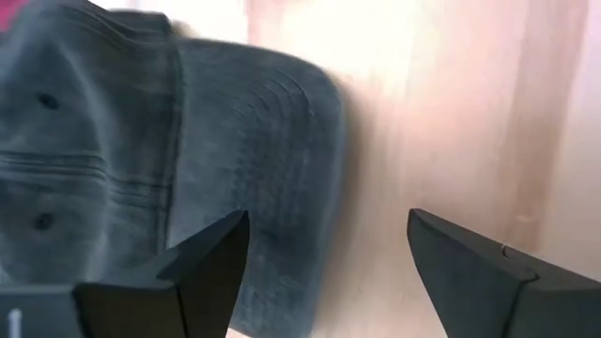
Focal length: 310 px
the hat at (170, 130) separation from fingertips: 3.3 inches.
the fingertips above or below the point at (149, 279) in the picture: Above.
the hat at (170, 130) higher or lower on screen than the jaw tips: Higher.
